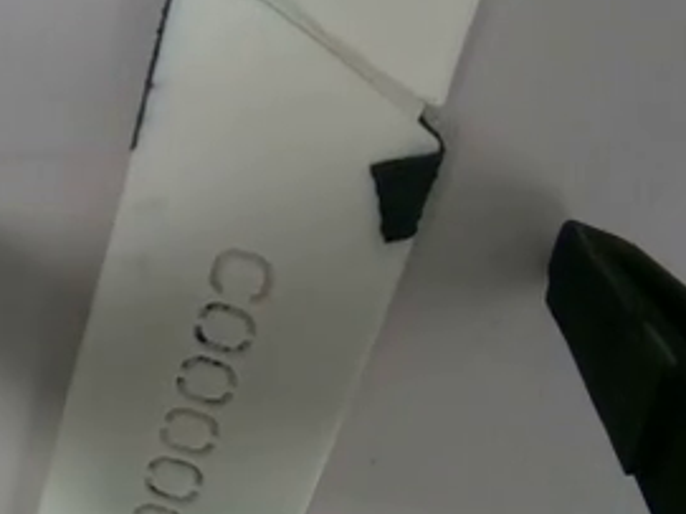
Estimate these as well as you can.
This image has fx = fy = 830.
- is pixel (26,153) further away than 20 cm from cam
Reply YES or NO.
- NO
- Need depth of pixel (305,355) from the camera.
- 12.6 cm
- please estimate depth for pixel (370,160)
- 11.8 cm
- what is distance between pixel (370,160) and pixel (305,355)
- 3.1 cm
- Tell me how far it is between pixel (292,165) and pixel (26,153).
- 3.9 cm
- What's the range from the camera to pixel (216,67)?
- 11.0 cm
